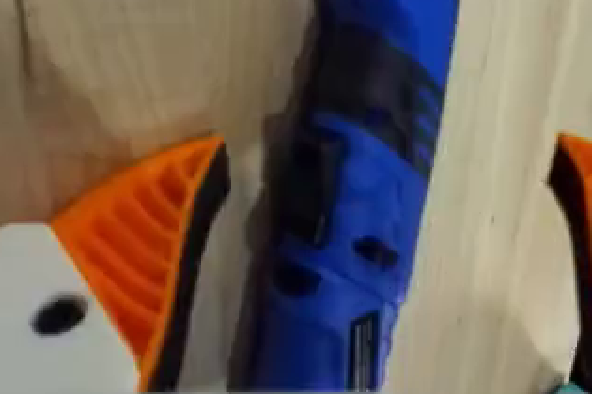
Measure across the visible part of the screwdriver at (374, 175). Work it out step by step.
Physical span ≈ 4.1 cm
Edges: (290, 159), (427, 186)
Apparent span = sqrt((427 - 290)^2 + (186 - 159)^2) = 140 px
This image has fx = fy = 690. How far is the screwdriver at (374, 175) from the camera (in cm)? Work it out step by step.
Distance = focal length * physical span / apparent span = 690 * 4.1 / 140 = 20.2 cm
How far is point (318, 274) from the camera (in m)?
0.191
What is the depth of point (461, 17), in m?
0.260
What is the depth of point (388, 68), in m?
0.192
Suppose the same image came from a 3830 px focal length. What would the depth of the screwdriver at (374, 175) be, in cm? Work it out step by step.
Distance = focal length * physical span / apparent span = 3830 * 4.1 / 140 = 112.2 cm
